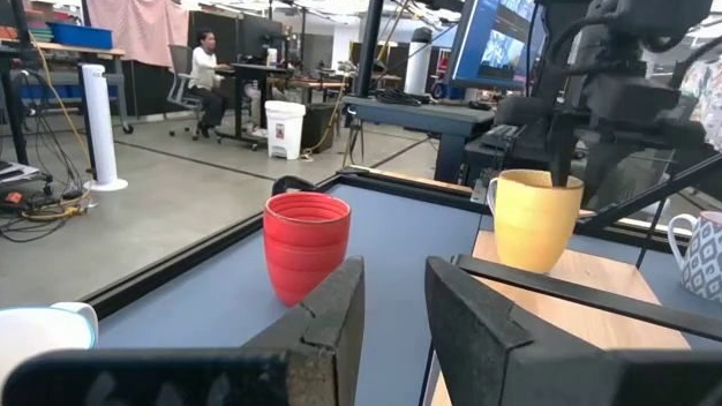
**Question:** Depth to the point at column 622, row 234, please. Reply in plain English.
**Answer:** Estimated at 0.65 metres.

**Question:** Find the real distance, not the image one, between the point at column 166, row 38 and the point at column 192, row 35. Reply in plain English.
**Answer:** Roughly 0.45 metres.

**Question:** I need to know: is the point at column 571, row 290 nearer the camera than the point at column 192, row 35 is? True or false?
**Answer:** True

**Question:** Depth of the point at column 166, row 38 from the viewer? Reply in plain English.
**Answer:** It's roughly 4.06 metres from the lens.

